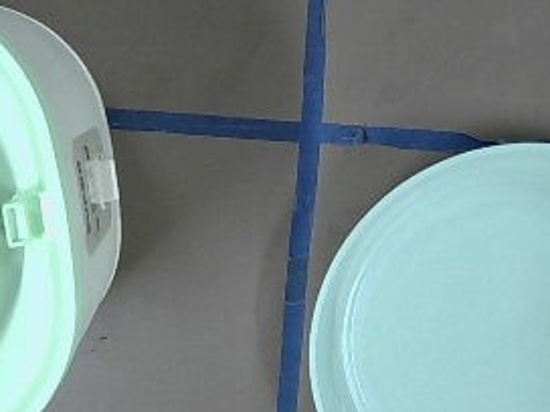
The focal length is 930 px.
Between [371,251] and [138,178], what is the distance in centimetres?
11.8

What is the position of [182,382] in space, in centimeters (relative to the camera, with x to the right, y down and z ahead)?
(-4.6, 8.9, 47.4)

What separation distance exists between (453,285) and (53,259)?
22.3 centimetres

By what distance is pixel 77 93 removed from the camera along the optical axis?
36.8cm

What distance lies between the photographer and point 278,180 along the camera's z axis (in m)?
0.456

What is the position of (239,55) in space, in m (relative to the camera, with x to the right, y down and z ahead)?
(-0.017, -0.072, 0.445)

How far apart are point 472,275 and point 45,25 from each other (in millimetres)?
238

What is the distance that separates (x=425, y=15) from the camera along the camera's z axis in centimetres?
44.2

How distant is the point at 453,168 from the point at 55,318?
211mm

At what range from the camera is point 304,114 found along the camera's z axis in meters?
0.450

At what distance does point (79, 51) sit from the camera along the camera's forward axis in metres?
0.444

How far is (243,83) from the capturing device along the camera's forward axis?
44.7 centimetres

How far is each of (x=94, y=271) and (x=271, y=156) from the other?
0.454 ft

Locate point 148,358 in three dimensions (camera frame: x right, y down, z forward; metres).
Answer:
(-0.063, 0.076, 0.472)

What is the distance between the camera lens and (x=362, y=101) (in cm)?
44.9

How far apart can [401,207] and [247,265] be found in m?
0.082

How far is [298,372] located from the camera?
474mm

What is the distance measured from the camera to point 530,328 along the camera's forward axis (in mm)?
462
